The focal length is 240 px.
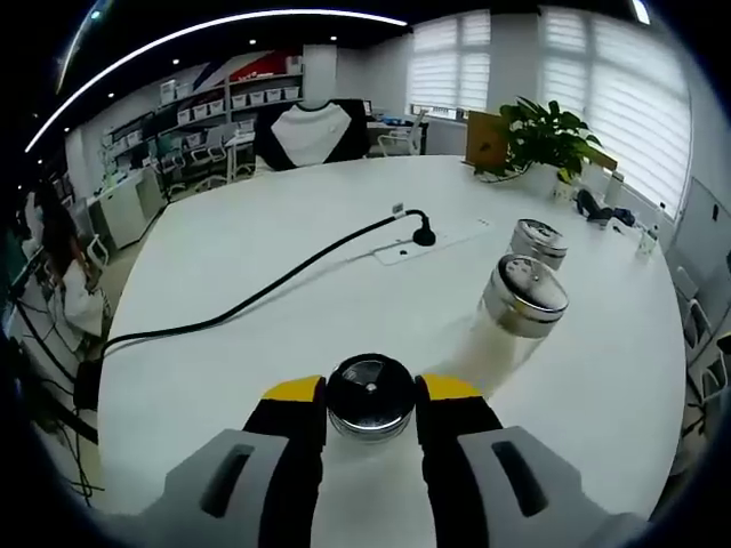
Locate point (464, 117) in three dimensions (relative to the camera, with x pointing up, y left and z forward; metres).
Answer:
(2.040, -1.196, 2.524)

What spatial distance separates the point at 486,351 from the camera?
142 millimetres

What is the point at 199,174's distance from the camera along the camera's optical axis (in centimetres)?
289.7

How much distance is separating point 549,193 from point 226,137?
4.027 meters

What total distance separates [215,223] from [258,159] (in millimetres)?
507

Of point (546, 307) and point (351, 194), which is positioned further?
point (351, 194)

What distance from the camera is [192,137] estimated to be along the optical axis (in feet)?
9.507

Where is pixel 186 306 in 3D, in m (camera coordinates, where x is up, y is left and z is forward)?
(-0.046, 0.248, 0.246)

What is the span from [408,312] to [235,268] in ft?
0.822

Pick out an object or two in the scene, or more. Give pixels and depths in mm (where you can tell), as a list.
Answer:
- potted plant (546, 139): 536 mm
- white table (286, 230): 403 mm
- seasoning bottle (371, 396): 98 mm
- black cable (263, 291)

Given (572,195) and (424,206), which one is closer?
(424,206)

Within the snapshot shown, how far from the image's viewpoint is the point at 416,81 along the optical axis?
2.887m

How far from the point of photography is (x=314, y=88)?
134.67 inches

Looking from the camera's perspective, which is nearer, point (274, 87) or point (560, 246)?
point (560, 246)

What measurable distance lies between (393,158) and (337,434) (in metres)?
0.951

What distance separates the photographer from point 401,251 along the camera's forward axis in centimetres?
35.5

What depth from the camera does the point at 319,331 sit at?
0.238 meters

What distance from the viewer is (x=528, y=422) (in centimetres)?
15.2
